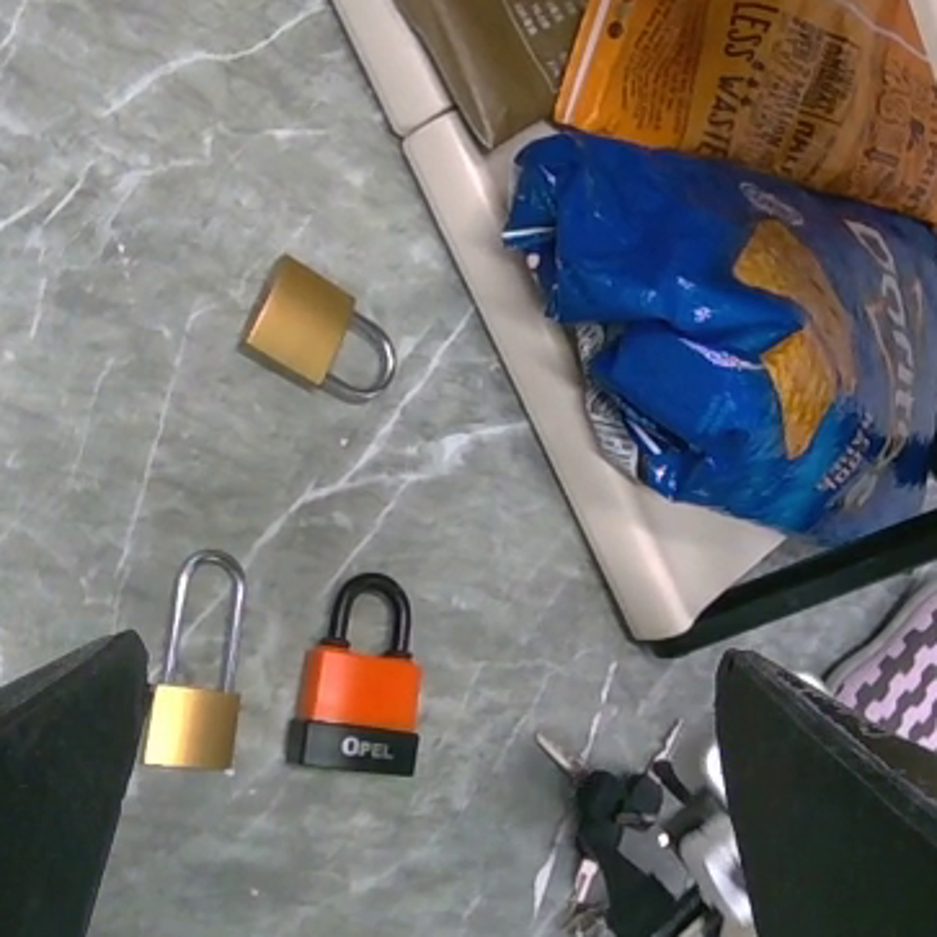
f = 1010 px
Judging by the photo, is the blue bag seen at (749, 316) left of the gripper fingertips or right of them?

right

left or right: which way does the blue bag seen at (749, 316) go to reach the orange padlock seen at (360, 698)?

left

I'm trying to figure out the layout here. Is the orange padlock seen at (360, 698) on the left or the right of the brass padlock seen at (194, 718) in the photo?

right

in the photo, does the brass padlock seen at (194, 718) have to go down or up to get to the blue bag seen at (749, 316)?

up

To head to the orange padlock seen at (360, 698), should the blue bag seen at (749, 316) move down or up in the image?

down

